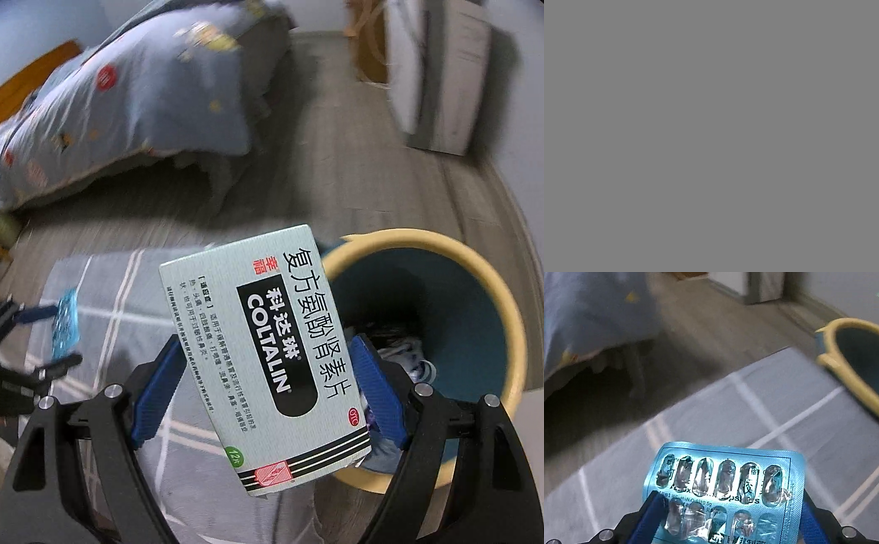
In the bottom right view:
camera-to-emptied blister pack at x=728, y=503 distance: 9.9 cm
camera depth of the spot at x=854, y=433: 21.4 cm
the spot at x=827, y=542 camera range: 5.7 cm
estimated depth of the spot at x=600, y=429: 56.2 cm
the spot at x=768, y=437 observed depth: 23.0 cm
